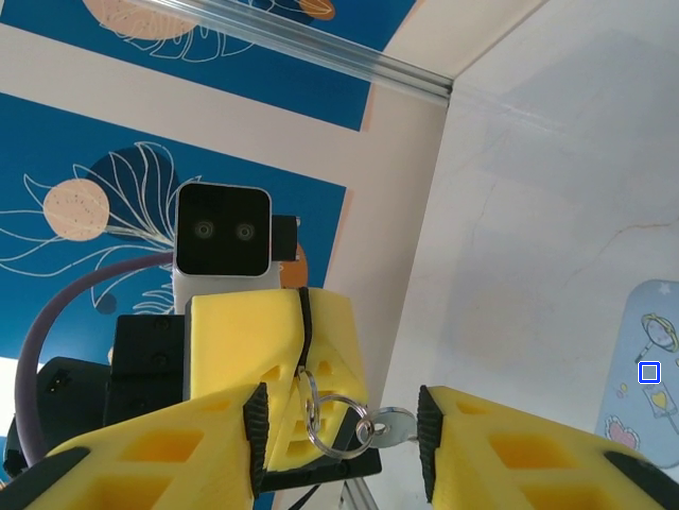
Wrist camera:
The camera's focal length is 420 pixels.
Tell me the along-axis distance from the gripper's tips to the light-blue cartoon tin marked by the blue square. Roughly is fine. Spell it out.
Eight centimetres.
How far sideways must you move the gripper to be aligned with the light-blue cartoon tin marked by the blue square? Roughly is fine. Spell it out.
Right fifteen centimetres.
